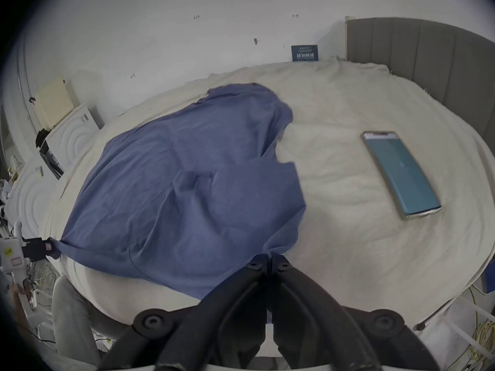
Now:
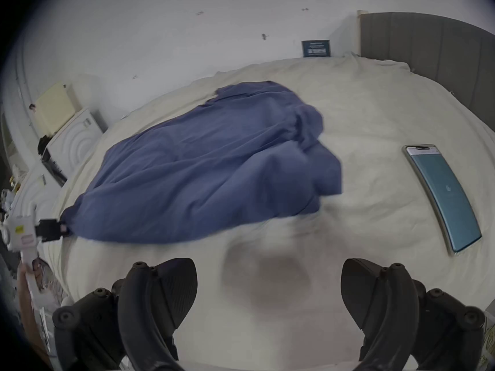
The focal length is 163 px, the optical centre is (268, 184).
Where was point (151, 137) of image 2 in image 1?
[149, 130]
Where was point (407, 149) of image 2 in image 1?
[365, 134]
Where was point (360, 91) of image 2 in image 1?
[333, 91]
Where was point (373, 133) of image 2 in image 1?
[335, 123]
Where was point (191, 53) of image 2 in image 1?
[187, 55]
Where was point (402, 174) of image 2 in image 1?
[356, 153]
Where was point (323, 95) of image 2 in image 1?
[299, 95]
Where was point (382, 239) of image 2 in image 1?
[330, 198]
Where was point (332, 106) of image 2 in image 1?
[304, 103]
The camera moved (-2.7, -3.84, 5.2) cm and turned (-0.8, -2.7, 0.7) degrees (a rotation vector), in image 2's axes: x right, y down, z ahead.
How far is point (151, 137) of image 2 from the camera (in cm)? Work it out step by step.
Match in image 1: (149, 130)
Lens distortion: too large to triangulate
Depth by eye ≈ 34.1 cm
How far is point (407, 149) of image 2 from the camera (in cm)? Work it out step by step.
Match in image 1: (365, 134)
Lens distortion: too large to triangulate
Depth by eye ≈ 17.6 cm
